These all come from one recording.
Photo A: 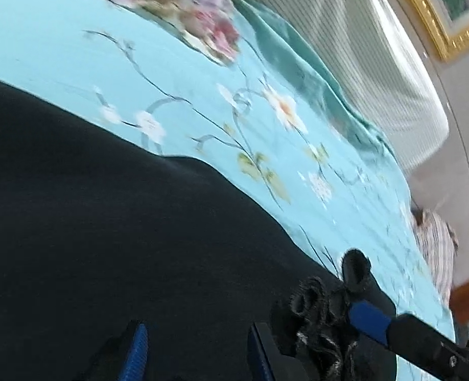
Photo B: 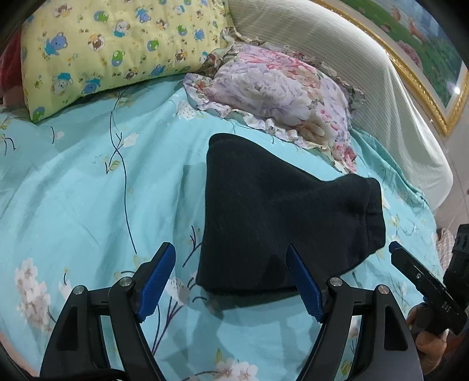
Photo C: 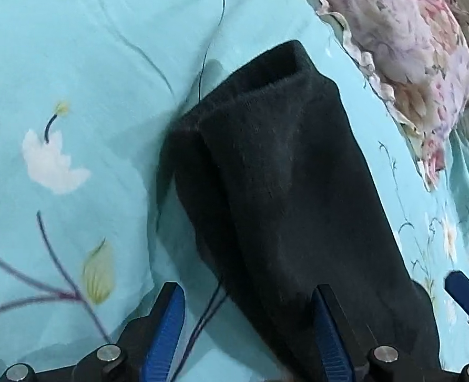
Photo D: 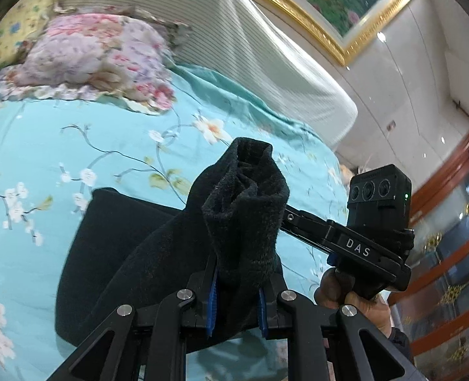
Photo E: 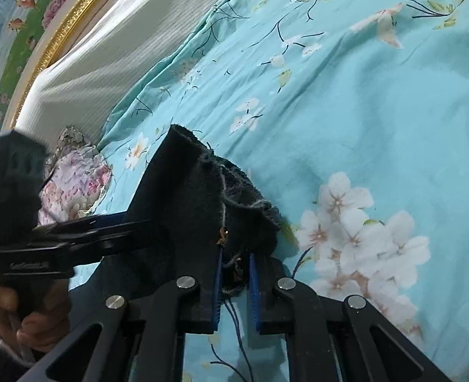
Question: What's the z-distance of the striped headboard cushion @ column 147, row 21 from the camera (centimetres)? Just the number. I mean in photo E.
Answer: 48.9

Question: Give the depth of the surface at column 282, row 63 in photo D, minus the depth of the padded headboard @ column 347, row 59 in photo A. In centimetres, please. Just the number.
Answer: -9.3

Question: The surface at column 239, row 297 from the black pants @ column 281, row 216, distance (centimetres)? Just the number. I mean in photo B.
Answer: 8.5

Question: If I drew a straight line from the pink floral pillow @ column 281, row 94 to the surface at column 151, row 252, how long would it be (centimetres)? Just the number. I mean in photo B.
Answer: 38.0

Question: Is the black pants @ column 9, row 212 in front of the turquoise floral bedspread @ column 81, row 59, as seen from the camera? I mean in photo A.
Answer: Yep

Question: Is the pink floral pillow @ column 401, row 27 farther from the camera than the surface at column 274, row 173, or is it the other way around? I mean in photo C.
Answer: pink floral pillow @ column 401, row 27

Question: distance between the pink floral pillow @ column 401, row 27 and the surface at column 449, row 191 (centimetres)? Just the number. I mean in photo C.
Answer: 38.6

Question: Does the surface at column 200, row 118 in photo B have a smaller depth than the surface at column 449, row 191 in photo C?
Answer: Yep

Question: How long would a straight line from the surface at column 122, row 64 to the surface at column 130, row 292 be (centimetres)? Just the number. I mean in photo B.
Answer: 30.6

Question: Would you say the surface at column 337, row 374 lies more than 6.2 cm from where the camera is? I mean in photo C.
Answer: Yep

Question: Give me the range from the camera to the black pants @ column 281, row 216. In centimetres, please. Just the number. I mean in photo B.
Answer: 16.3

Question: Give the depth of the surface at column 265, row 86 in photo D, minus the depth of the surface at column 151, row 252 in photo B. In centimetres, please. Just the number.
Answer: 47.3

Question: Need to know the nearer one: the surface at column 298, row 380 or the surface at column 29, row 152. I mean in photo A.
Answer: surface at column 298, row 380

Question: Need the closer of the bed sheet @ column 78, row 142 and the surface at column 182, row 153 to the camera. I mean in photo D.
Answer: bed sheet @ column 78, row 142

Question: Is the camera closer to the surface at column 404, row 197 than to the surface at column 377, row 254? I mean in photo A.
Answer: Nope

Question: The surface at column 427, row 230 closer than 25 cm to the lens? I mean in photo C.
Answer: Nope

